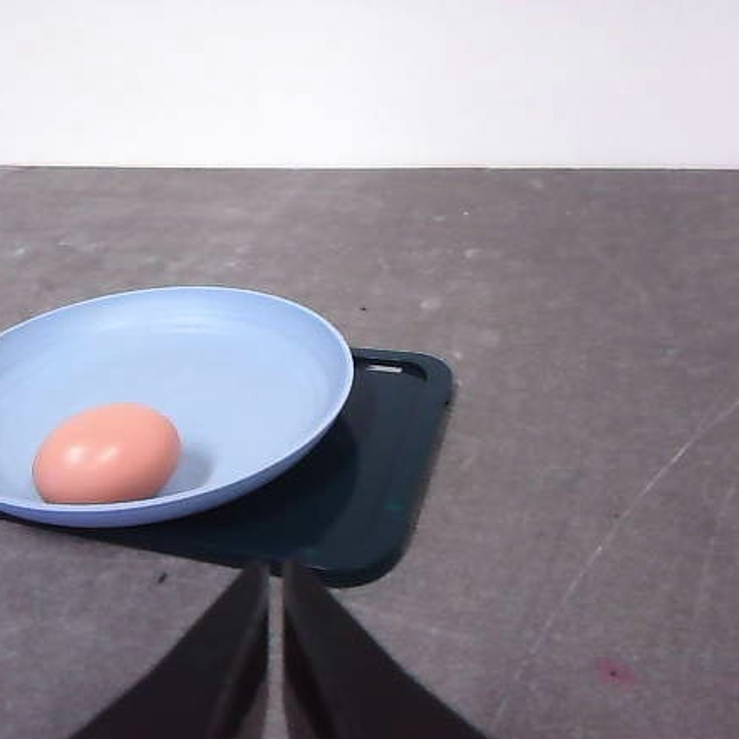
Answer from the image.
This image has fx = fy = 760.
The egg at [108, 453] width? 5.5 cm.
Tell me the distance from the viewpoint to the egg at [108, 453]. 28.9 cm.
